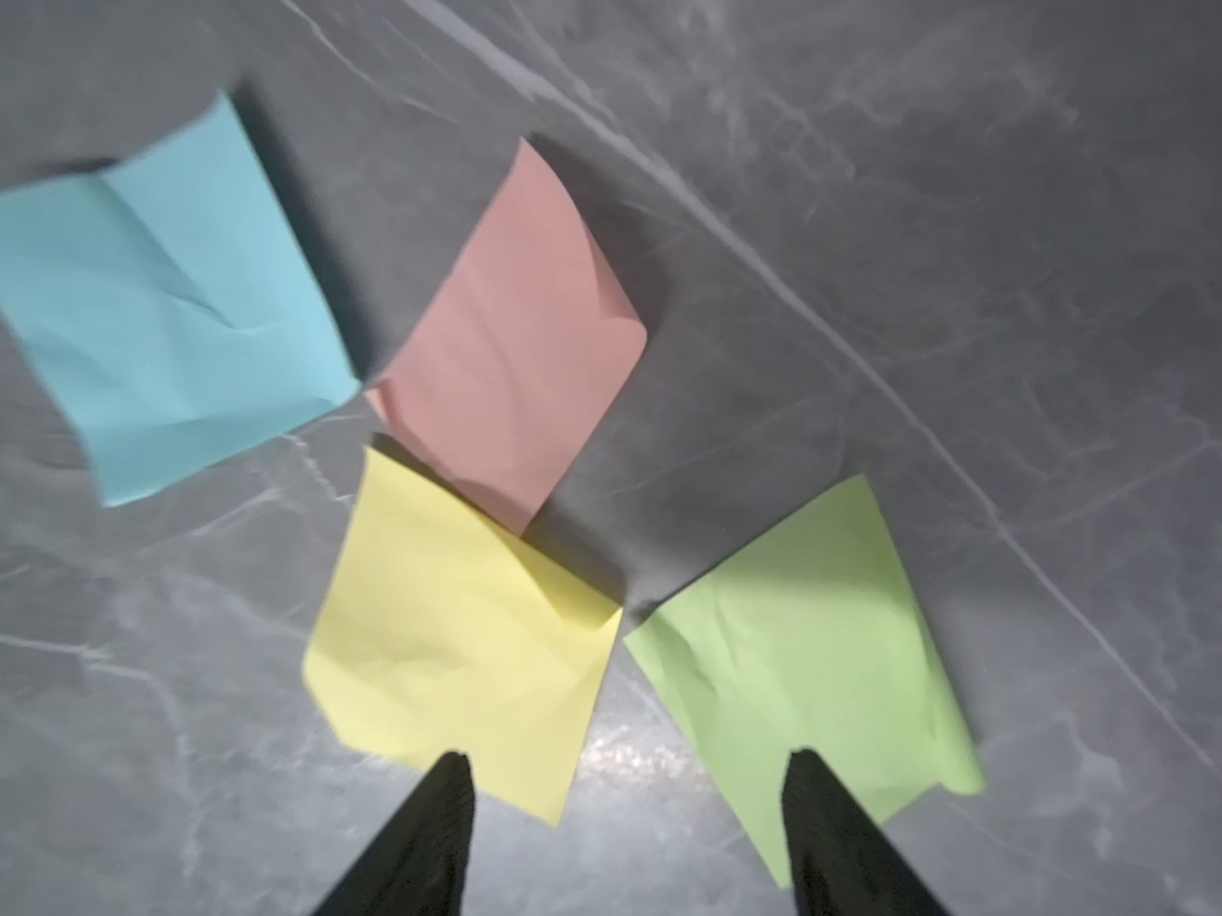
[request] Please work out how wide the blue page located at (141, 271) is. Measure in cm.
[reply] About 7.1 cm
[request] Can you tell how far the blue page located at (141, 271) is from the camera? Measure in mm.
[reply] About 146 mm
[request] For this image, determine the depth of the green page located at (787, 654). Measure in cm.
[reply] About 14.1 cm
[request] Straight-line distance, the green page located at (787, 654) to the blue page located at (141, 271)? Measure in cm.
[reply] About 19.5 cm
